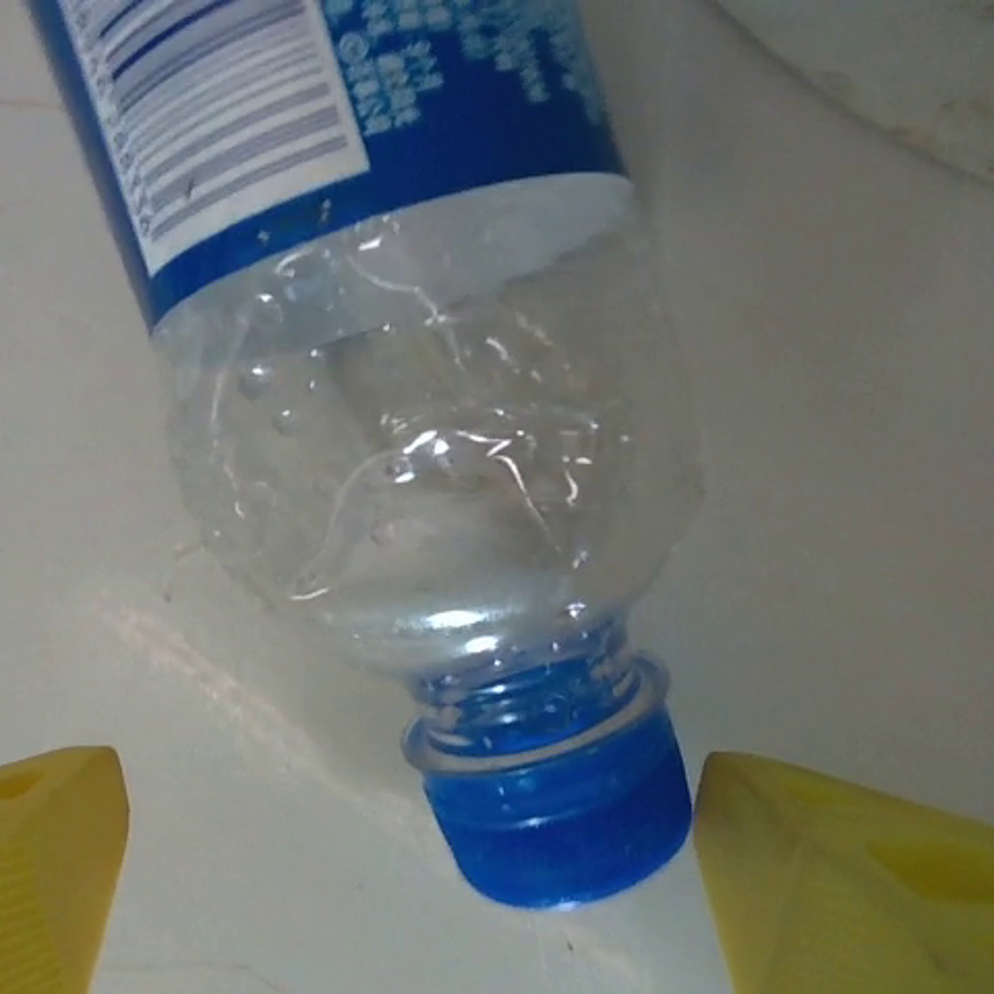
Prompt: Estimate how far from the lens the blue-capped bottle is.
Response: The blue-capped bottle sits 7.3 cm from the camera.

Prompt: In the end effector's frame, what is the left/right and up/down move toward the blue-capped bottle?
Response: The planar move that aligns the end effector with the blue-capped bottle is 1.1 cm to the left and 6.1 cm up.

